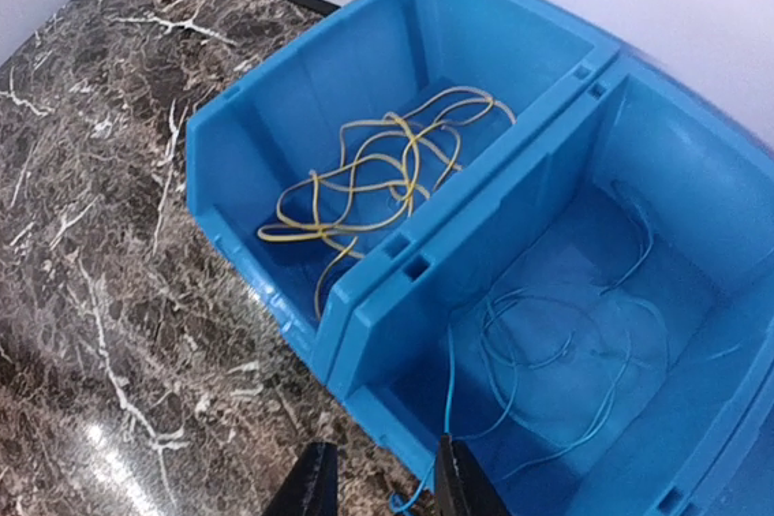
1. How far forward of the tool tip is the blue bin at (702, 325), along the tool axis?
Projected onto the approach axis, the distance from the fingertips to the blue bin at (702, 325) comes to 5.5 in.
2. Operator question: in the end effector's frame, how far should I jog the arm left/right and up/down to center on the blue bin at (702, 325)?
The in-plane displacement from the gripper axis to the blue bin at (702, 325) amounts to 8.1 in right and 3.2 in down.
